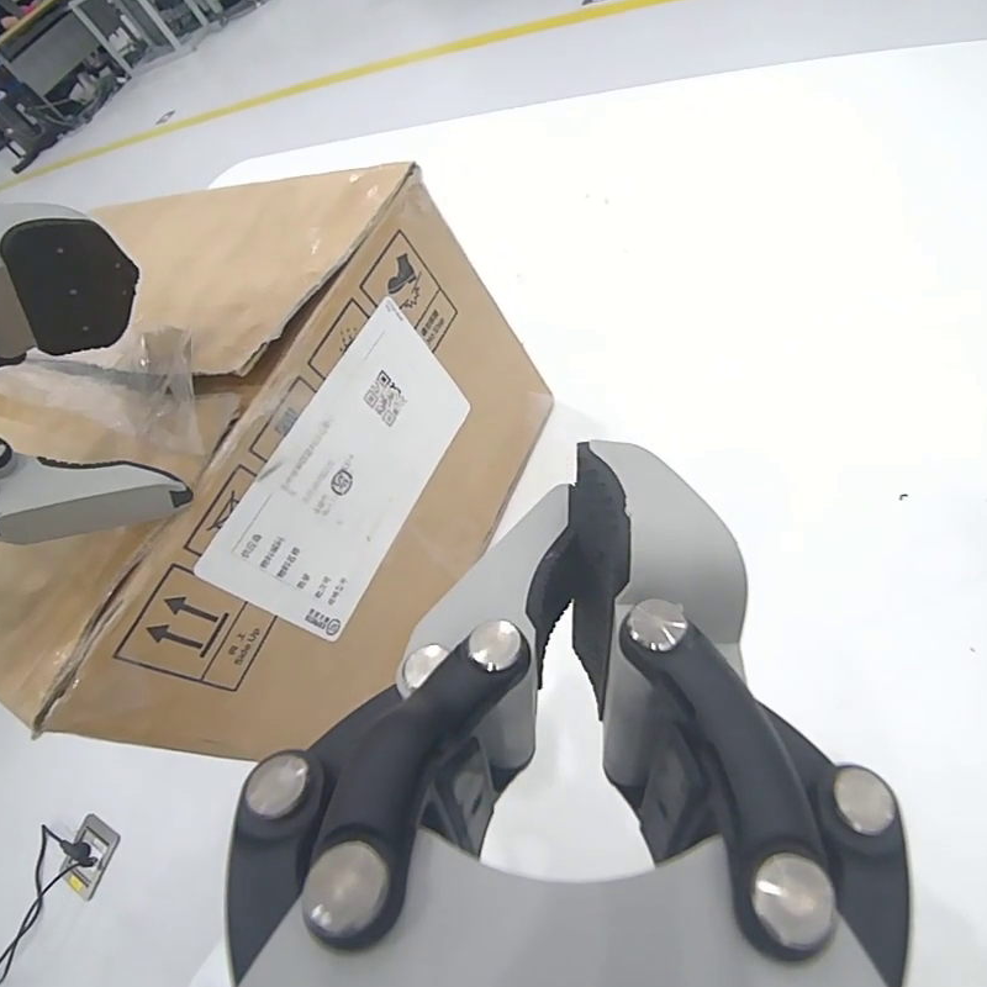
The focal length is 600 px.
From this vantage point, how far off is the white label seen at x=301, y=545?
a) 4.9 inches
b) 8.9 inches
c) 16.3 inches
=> b
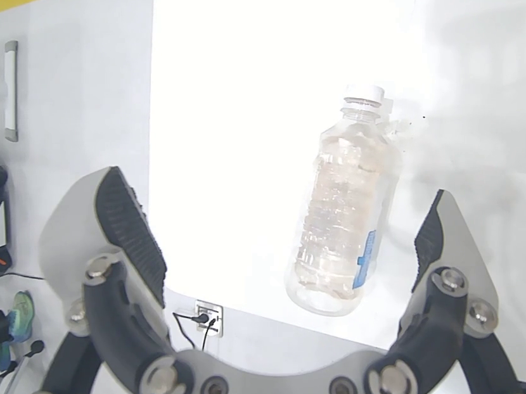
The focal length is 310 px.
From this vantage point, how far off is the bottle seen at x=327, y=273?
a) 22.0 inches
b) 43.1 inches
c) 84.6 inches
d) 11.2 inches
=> d
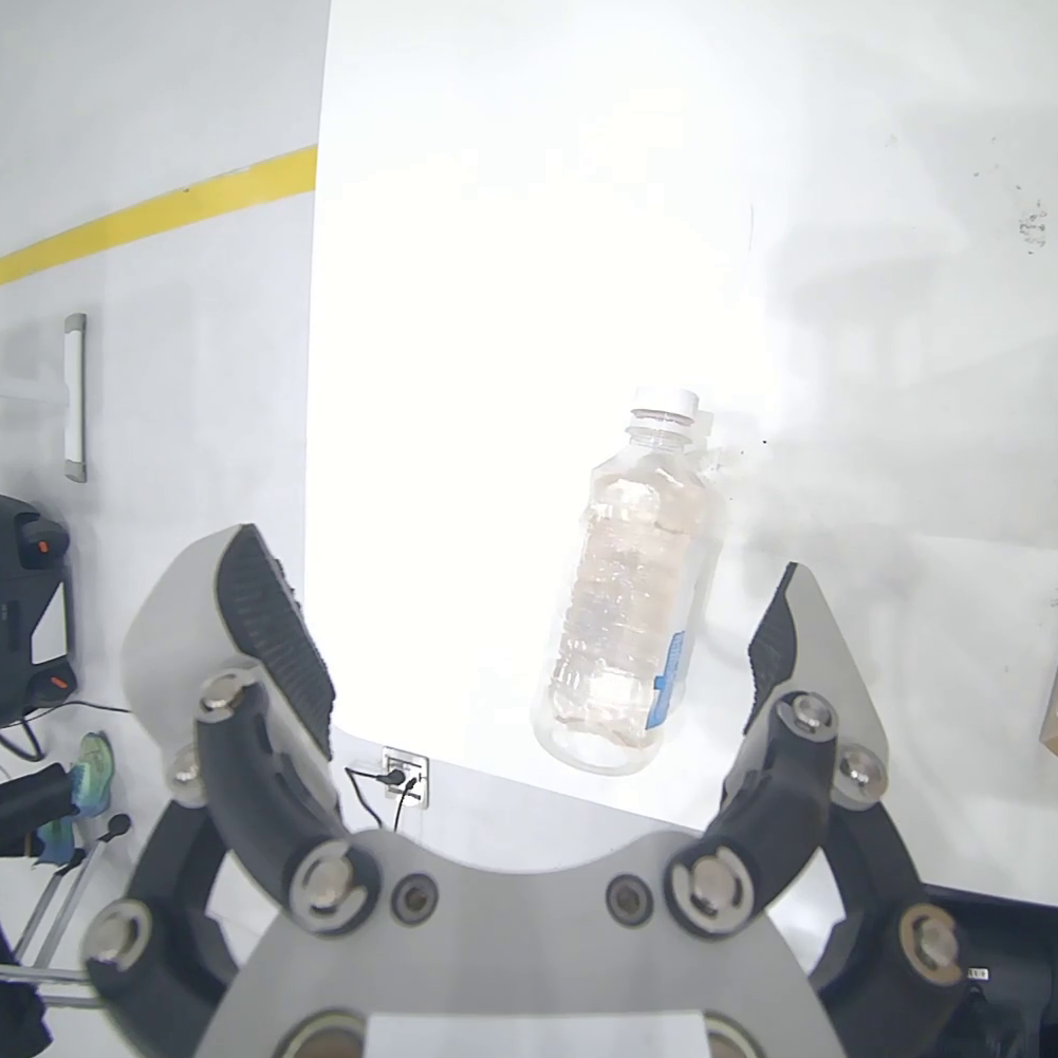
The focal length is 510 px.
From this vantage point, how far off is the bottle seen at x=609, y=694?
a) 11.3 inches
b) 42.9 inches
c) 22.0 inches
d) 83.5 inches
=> a
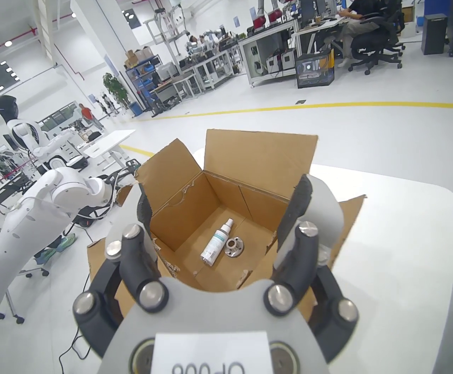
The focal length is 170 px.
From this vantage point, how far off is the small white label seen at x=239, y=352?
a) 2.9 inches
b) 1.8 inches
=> b
